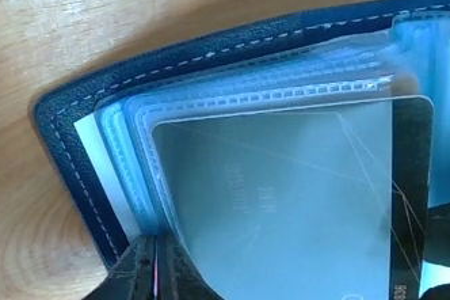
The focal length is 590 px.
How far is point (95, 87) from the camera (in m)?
0.120
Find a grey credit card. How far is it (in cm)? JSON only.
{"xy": [292, 207], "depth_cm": 13.0}
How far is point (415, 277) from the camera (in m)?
0.138
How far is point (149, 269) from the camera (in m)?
0.116
